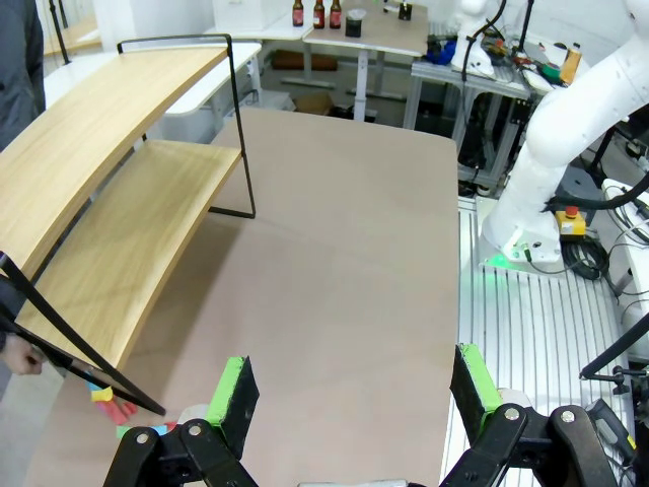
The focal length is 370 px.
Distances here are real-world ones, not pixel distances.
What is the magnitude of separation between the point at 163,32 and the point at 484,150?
80.10 inches

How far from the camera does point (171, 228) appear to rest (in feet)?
1.544

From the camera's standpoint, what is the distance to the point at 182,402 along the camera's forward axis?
476 millimetres

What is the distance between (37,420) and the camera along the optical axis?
1.166 meters

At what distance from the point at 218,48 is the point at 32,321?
0.444 metres

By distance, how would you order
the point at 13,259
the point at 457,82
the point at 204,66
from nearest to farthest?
the point at 13,259 < the point at 204,66 < the point at 457,82

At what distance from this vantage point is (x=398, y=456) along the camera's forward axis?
1.441 ft

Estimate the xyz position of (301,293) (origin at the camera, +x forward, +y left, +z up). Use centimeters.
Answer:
(60.3, 4.3, -7.3)

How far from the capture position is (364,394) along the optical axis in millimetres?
497

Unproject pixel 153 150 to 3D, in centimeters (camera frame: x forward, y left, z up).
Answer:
(58.7, 30.8, 17.5)

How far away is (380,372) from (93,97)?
541 mm

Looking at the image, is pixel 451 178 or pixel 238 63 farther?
pixel 238 63

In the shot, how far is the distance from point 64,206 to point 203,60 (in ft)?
0.890

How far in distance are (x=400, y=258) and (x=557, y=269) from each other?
1.569 ft

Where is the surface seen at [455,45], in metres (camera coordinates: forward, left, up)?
(1.676, -0.684, 1.090)

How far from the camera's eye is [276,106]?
8.452 feet

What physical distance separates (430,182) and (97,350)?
0.714 meters

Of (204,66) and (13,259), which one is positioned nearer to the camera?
(13,259)

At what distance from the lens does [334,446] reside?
0.448m

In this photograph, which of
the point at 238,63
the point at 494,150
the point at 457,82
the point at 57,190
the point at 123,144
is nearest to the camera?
the point at 57,190

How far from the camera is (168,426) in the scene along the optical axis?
0.449 meters

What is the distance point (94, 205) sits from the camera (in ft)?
1.641

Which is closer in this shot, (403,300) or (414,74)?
(403,300)
